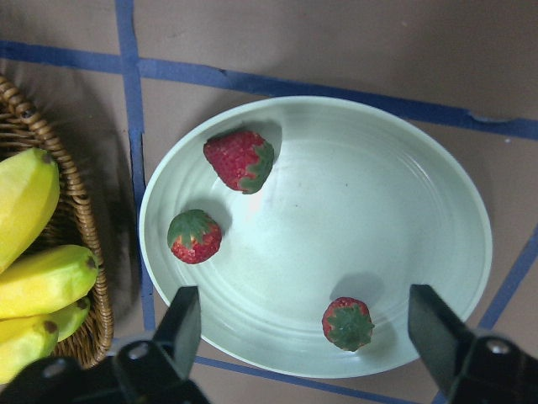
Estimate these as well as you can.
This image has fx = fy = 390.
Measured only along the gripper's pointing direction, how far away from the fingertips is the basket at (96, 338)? 100 mm.
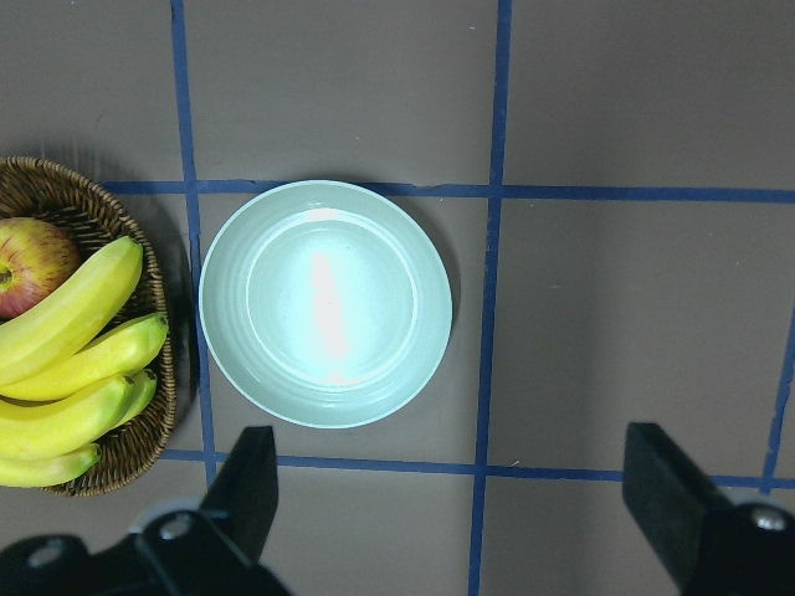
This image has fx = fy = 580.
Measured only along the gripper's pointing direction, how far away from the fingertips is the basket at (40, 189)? 299 mm.
